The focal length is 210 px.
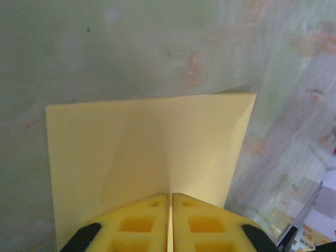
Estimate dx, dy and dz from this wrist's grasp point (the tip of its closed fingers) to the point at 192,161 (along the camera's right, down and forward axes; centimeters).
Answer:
(1.0, -1.3, 0.1)

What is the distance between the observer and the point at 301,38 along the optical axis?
5.43 inches

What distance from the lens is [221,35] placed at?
82 mm

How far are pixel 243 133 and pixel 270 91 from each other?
0.036m

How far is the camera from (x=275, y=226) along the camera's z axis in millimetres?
301

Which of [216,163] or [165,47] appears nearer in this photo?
[165,47]

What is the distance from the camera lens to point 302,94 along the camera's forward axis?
0.592ft

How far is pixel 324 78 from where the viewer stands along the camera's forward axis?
0.211 m

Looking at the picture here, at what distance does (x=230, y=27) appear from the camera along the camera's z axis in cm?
8.4

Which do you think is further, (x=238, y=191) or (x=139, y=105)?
(x=238, y=191)

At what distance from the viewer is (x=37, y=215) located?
56 millimetres

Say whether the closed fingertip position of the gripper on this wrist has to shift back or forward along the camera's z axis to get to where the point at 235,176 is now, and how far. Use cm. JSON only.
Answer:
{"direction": "forward", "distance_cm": 4.3}

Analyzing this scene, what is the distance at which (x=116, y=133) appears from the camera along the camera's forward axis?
63mm

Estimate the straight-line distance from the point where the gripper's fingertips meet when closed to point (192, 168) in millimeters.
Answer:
15

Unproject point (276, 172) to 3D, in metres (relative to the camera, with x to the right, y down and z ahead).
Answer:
(0.110, 0.048, 0.207)

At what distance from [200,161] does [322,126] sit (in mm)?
289

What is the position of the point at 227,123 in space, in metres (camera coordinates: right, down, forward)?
(0.030, -0.001, 0.105)

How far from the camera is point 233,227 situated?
0.062 meters

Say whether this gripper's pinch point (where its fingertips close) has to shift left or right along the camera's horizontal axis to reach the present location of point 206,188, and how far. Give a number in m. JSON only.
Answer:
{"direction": "right", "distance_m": 0.020}

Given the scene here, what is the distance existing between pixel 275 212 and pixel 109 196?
0.269m

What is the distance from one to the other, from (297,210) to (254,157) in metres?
0.354

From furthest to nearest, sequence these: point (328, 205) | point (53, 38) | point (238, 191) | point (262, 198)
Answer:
1. point (328, 205)
2. point (262, 198)
3. point (238, 191)
4. point (53, 38)

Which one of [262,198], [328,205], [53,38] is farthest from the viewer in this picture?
[328,205]

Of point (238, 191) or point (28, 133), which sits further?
point (238, 191)

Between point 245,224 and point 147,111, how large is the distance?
0.047m

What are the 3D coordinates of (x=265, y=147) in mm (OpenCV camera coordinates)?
(75, 17, 158)

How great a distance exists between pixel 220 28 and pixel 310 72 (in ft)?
0.447
